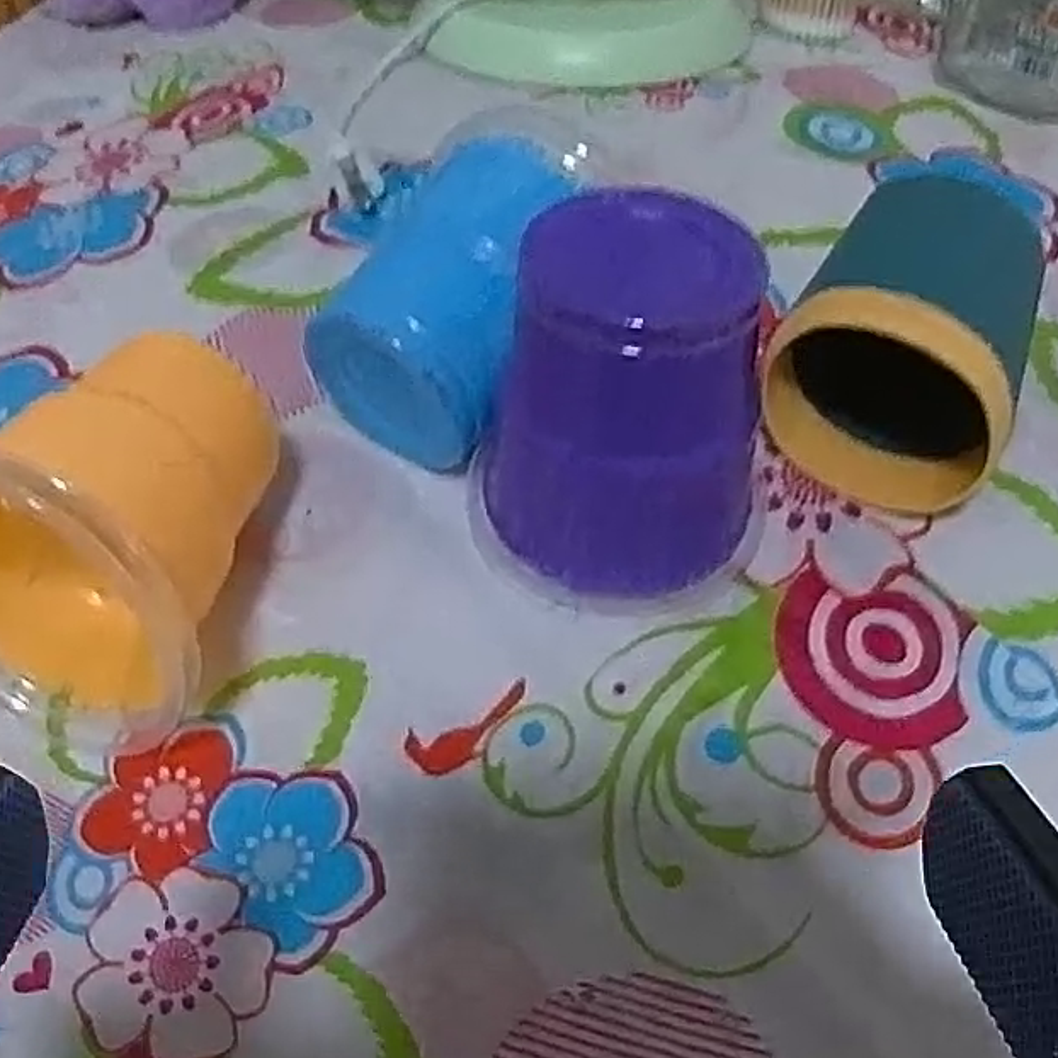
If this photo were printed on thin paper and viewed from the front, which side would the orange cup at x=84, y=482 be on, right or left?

left

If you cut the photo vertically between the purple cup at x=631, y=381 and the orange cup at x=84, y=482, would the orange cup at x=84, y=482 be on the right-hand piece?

no

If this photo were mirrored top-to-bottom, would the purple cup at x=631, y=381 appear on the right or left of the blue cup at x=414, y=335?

right

